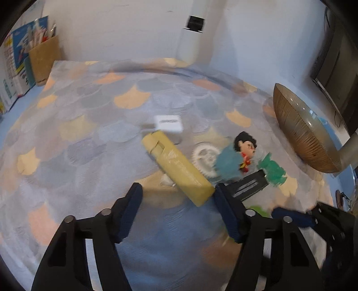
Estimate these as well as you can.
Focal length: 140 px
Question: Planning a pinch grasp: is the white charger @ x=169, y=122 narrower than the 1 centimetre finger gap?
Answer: no

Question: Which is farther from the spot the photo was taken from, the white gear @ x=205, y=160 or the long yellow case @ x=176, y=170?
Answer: the white gear

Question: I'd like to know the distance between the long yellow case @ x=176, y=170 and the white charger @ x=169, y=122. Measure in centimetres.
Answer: 5.6 centimetres

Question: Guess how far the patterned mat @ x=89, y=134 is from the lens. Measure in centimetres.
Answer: 14.6 centimetres

